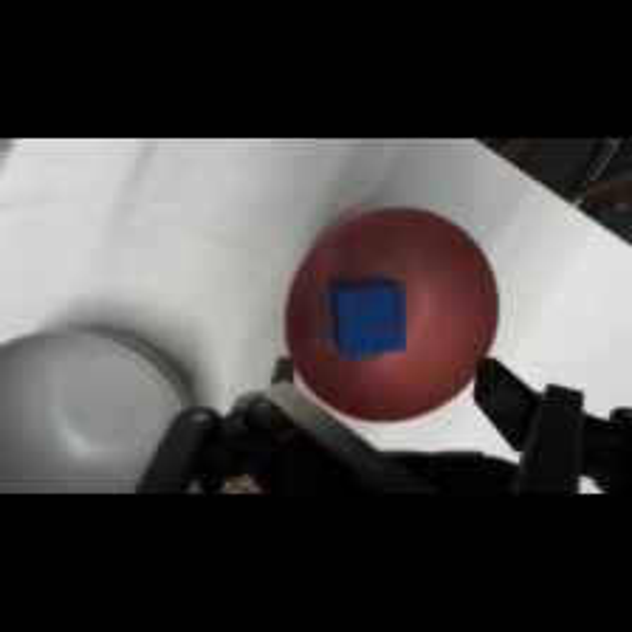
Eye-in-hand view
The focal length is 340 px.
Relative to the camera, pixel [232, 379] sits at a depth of 324 mm.
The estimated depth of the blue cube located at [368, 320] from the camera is 281 mm.
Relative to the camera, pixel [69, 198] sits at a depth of 280 mm.
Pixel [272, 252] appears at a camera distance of 305 mm.
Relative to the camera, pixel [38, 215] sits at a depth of 280 mm.
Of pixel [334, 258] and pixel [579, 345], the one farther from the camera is pixel [579, 345].
